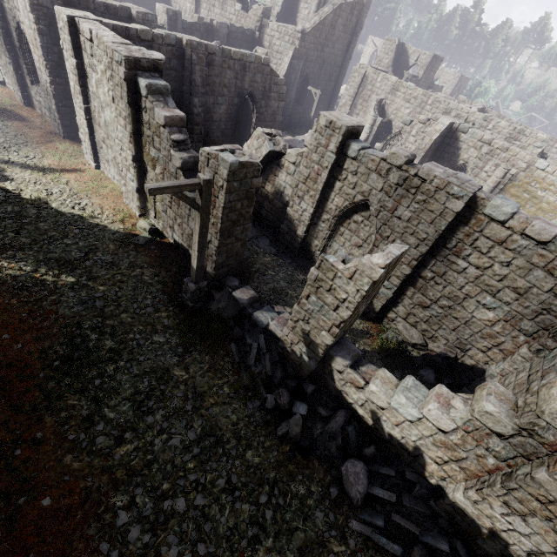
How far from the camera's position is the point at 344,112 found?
27.2m

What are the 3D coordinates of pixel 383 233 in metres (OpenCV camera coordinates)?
(3.98, -1.70, 10.57)

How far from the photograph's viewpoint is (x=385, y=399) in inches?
267

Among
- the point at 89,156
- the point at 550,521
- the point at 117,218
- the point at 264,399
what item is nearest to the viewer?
the point at 550,521

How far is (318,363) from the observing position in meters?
7.77

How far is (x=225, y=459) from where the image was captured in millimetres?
6699

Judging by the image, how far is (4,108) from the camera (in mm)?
16312

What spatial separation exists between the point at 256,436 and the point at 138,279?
21.6 ft

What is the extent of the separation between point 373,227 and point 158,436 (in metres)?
9.66

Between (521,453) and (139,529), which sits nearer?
(521,453)

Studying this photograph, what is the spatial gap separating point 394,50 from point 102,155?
124 ft

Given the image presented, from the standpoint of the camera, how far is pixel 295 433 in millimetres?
7301

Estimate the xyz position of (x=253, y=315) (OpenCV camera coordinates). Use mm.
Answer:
(-850, 1268, 9547)

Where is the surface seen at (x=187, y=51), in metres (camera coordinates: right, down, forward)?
(-4.54, -11.31, 13.90)

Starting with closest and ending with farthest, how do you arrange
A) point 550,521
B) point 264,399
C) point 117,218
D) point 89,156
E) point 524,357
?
point 550,521, point 264,399, point 524,357, point 117,218, point 89,156

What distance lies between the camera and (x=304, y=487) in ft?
22.1

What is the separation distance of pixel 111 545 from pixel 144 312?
18.3ft

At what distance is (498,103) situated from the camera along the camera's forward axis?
6688 cm

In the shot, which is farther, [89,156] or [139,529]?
[89,156]

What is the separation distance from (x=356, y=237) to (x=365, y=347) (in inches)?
178

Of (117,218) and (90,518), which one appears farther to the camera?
(117,218)

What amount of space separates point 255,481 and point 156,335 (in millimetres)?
4850

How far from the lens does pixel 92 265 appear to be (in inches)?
387
